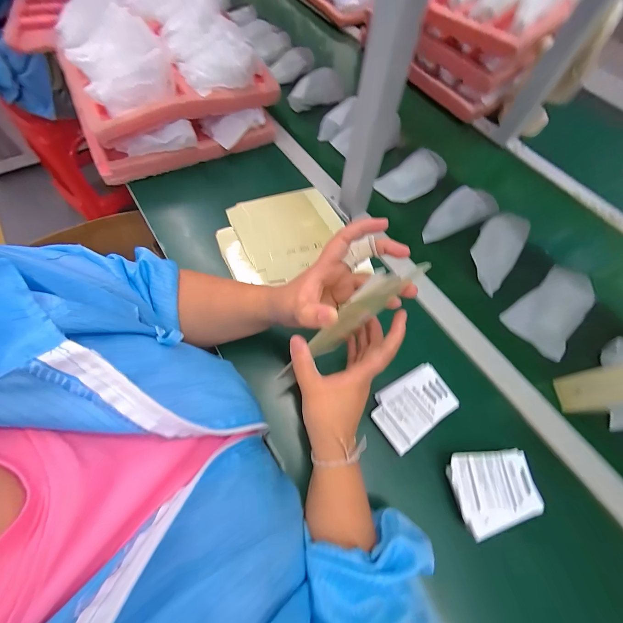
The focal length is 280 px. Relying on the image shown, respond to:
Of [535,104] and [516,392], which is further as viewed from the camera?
[535,104]

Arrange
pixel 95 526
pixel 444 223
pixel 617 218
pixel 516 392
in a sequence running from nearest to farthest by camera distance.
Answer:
pixel 95 526 → pixel 516 392 → pixel 444 223 → pixel 617 218

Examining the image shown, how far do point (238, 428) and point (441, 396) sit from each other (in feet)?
0.854

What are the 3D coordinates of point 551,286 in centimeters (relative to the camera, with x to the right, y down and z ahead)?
(36.6, -3.8, 42.9)

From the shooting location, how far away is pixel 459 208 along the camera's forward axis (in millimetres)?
480

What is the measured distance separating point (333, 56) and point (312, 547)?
1223 millimetres

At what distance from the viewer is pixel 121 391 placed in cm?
17.1

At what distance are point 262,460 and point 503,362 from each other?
0.399m

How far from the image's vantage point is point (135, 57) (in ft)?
1.532

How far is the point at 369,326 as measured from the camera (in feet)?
1.048

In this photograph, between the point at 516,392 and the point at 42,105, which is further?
the point at 42,105

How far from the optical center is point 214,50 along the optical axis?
0.487 meters

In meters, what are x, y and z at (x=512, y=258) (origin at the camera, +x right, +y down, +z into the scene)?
(0.317, -0.083, 0.443)

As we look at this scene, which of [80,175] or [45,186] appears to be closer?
[80,175]

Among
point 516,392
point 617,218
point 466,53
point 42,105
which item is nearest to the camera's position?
point 516,392

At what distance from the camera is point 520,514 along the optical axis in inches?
11.77

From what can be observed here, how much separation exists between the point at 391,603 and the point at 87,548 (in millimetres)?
222

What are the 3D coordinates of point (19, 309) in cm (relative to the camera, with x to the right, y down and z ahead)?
(-17.1, -0.1, 16.4)

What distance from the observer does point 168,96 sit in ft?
1.558

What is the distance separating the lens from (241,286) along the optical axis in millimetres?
326

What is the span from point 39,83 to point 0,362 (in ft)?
4.124

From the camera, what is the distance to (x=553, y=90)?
0.555m

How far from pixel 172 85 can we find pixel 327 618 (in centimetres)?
72.9
